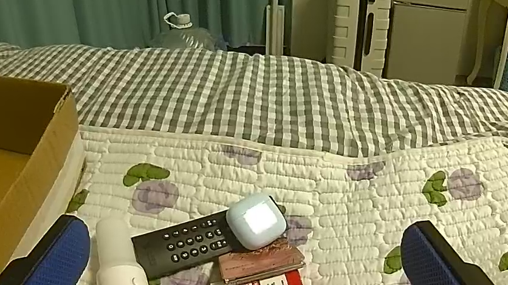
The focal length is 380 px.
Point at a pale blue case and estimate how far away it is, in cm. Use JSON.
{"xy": [256, 221], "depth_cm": 33.1}
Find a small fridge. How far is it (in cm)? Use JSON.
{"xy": [429, 8], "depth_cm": 163.0}
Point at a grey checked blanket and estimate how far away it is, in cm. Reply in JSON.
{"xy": [308, 97], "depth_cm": 48.7}
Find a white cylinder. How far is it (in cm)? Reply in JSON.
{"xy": [121, 270], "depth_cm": 26.8}
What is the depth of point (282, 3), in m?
2.204
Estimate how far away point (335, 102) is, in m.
0.484
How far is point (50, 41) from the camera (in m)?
1.412
